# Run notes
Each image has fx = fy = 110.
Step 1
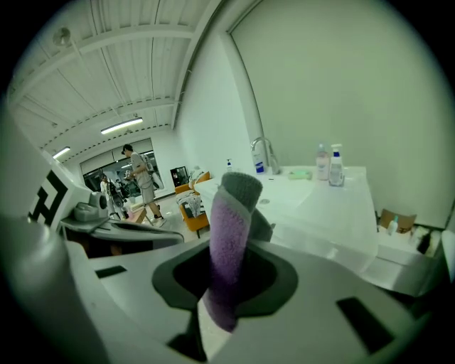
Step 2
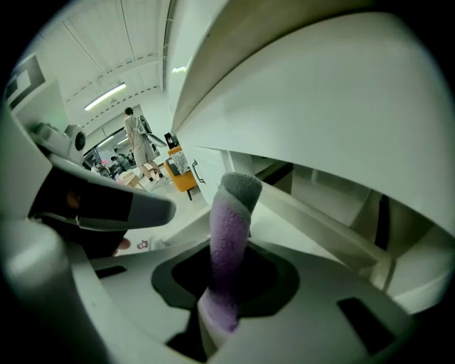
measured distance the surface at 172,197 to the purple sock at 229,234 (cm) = 165
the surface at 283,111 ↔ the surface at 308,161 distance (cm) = 4
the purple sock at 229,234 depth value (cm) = 7
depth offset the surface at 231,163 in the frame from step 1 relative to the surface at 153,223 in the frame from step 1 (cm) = -104
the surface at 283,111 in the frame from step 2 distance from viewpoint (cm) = 6
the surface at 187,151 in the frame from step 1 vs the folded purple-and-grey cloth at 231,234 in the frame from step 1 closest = folded purple-and-grey cloth at 231,234 in the frame from step 1
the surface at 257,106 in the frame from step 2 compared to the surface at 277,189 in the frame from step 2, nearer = surface at 257,106 in the frame from step 2
